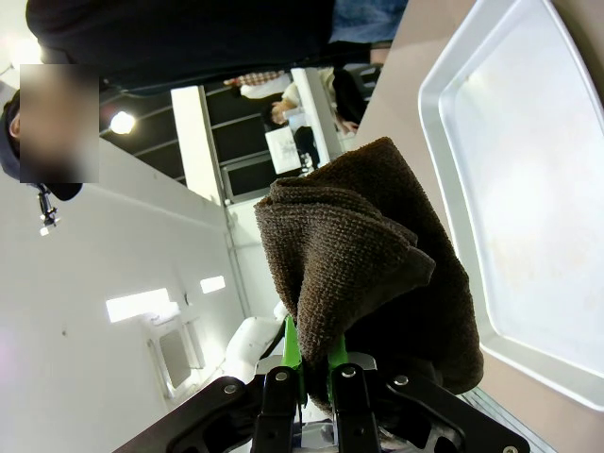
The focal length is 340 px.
The point at x=160, y=401 lies at roughly 8.2 ft from the camera.
The point at x=92, y=317 lies at roughly 6.7 ft from the camera.
The point at x=486, y=165 lies at roughly 1.2 ft from the camera.
The point at x=297, y=41 lies at roughly 2.0 ft from the camera.
